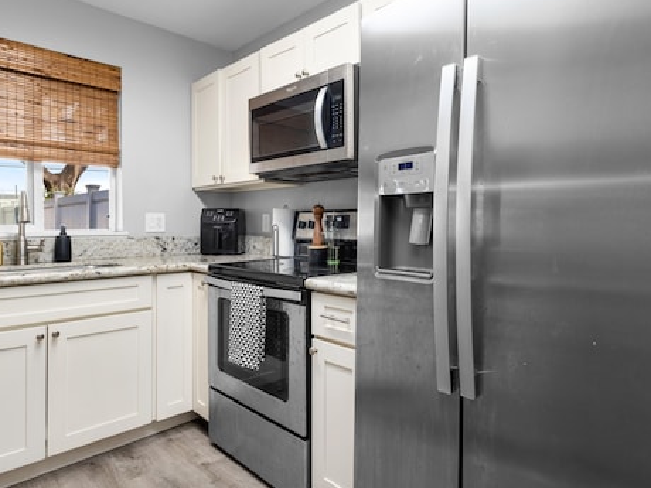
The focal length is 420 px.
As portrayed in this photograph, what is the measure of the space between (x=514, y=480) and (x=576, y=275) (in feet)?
1.53

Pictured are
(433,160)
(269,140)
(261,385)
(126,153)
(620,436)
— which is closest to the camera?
(620,436)

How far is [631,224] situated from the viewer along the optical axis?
0.74m

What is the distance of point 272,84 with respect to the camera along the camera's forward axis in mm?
2290

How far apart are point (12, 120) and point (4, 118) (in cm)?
3

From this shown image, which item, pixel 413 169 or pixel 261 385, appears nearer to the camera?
pixel 413 169

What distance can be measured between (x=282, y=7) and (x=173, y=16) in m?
0.71

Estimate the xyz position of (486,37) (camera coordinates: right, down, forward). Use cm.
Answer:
(37, -48, 94)

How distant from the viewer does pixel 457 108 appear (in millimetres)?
986

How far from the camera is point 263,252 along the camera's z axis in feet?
9.27

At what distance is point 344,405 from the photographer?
1516 mm

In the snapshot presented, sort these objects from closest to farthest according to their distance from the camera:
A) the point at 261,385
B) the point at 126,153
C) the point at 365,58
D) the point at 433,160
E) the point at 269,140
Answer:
the point at 433,160
the point at 365,58
the point at 261,385
the point at 269,140
the point at 126,153

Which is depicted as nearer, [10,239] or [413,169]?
[413,169]

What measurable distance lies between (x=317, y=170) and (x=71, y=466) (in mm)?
1821

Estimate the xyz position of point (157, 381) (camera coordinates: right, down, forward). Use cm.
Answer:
(-88, 72, 229)

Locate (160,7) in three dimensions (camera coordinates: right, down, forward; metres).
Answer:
(-1.00, -1.44, 2.56)

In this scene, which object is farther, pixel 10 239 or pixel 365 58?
pixel 10 239

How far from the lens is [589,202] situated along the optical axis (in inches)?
31.1

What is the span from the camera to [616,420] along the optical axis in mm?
776

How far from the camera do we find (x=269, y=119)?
7.20 feet

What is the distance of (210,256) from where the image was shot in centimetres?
279

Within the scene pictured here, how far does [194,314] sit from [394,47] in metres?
1.78

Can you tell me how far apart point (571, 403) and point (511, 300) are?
0.73 ft
